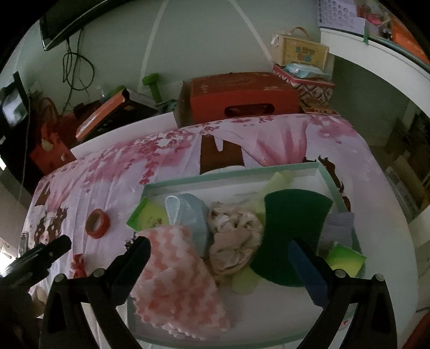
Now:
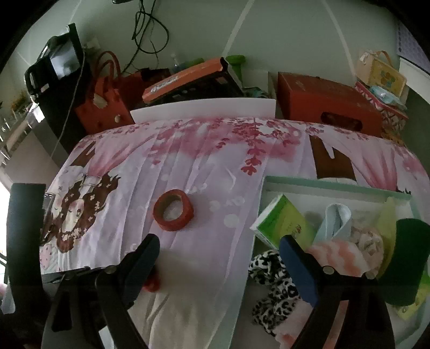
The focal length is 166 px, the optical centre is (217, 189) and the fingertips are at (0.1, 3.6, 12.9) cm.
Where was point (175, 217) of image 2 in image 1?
[97, 229]
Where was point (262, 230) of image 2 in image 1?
[129, 226]
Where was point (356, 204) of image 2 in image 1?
[235, 188]
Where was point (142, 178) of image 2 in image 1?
[80, 205]
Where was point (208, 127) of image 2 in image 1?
[122, 152]
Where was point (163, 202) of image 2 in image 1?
[91, 220]
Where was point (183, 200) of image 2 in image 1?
[101, 215]
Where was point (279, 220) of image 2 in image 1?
[140, 217]
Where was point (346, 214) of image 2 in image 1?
[177, 203]
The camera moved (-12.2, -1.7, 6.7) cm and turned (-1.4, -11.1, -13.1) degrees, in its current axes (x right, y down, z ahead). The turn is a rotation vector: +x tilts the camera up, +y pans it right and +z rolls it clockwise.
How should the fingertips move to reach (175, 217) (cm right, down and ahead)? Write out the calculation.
Match in image 1: (97, 229)
Lens distortion: too large to triangulate
Estimated depth ≈ 21.7 cm
Right of the camera ≈ -5.8 cm
Down from the camera ≈ 3.8 cm
Offset = (right, down, depth) - fingertips = (-5.8, 3.8, 21.7) - (0.1, 3.6, 12.9) = (-5.9, 0.2, 8.8) cm
Between the fingers? no
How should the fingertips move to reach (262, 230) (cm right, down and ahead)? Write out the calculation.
Match in image 1: (129, 226)
Lens distortion: too large to triangulate
Estimated depth ≈ 14.2 cm
Right of the camera ≈ 4.0 cm
Down from the camera ≈ 3.6 cm
Offset = (right, down, depth) - fingertips = (4.0, 3.6, 14.2) - (0.1, 3.6, 12.9) = (3.9, 0.0, 1.3) cm
Between the fingers? maybe
